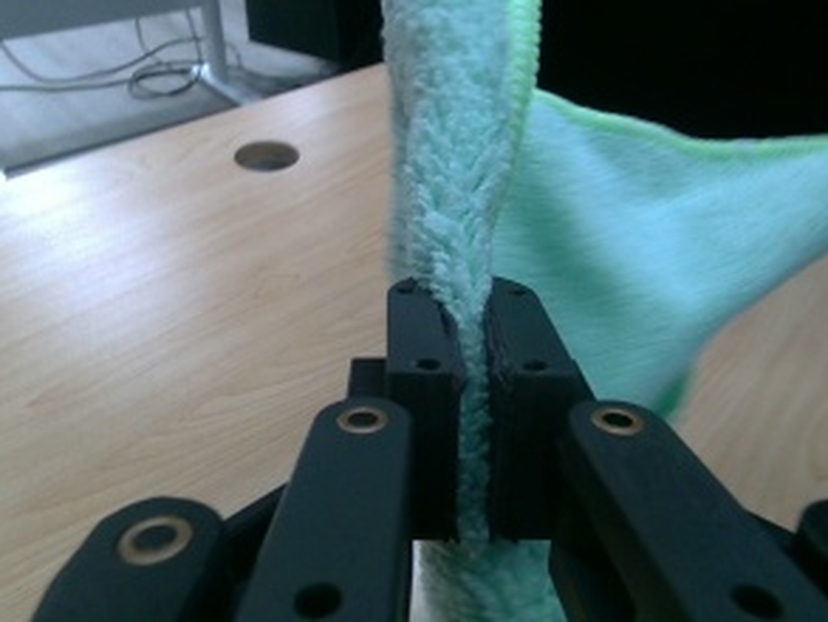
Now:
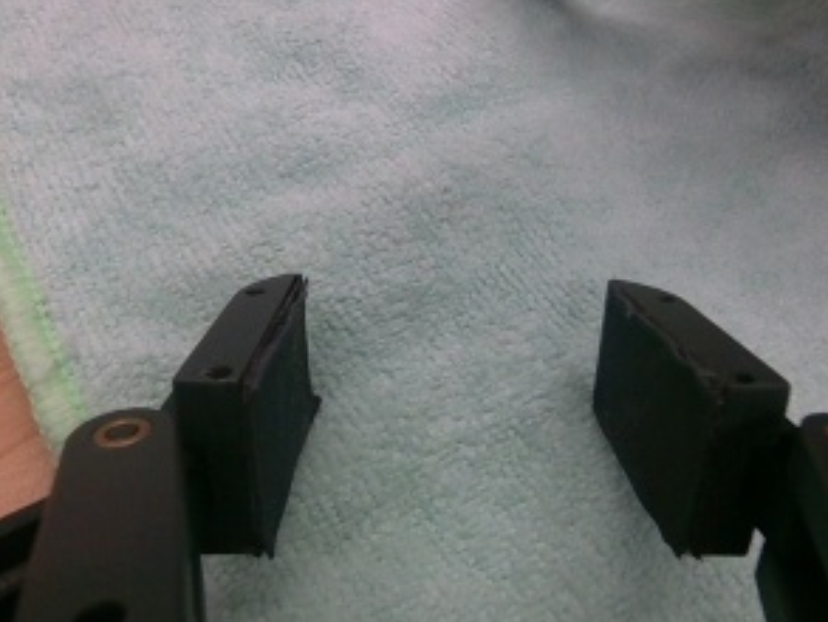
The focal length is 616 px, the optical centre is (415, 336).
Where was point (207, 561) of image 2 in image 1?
on the gripper
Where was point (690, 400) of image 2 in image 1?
on the gripper
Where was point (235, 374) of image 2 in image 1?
on the gripper
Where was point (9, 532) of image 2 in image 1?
on the gripper
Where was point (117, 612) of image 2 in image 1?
on the gripper
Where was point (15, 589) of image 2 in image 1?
on the gripper
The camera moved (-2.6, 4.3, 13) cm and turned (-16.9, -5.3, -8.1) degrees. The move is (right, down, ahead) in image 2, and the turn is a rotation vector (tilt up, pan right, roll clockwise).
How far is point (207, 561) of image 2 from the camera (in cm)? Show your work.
Match in image 1: it moves with the camera, so can't triangulate
Estimated depth: about 8.5 cm
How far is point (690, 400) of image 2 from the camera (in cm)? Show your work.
Match in image 1: it moves with the camera, so can't triangulate
Estimated depth: about 7.2 cm
